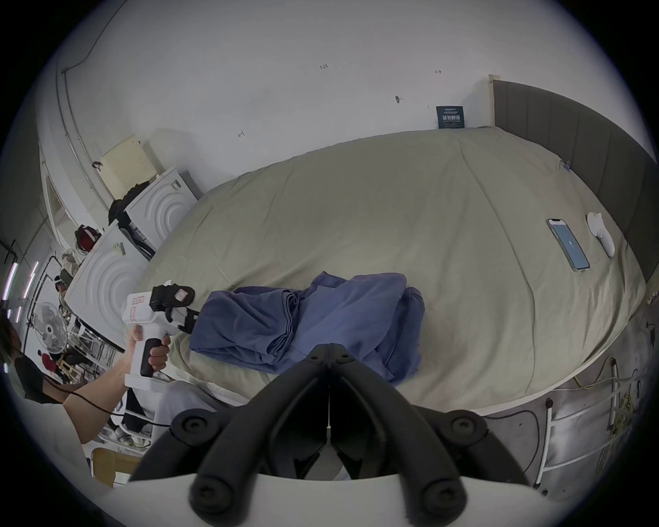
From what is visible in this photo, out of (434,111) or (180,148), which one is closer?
(434,111)

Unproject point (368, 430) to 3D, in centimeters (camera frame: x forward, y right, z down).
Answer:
(5.3, 1.4, 6.1)

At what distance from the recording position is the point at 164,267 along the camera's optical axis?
0.635m

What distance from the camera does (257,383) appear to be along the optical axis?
249 millimetres

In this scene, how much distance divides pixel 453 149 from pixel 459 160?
0.360 feet

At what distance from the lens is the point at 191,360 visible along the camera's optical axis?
307 mm

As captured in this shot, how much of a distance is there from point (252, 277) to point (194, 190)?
5.004 feet

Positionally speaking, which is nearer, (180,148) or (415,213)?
(415,213)

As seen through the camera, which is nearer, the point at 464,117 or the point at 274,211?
the point at 274,211

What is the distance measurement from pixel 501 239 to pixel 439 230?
129 mm

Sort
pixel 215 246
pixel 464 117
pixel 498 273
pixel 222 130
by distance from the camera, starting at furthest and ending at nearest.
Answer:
1. pixel 222 130
2. pixel 464 117
3. pixel 215 246
4. pixel 498 273

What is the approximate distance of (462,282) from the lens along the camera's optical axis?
0.258 metres

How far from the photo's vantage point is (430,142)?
0.625 m

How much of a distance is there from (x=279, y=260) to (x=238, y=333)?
19.3 centimetres

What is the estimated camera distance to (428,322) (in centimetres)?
24.2

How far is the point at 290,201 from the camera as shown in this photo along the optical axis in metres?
0.585

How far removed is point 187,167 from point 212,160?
291 mm

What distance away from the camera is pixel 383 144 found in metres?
0.724

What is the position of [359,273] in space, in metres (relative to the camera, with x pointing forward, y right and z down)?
(0.331, 0.051, 0.017)

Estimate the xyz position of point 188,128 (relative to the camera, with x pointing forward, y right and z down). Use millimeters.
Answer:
(934, -1018, -982)

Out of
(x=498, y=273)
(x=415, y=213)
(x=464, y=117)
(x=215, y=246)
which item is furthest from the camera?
(x=464, y=117)

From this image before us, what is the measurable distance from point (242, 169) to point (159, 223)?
2.269ft

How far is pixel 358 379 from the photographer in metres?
0.070
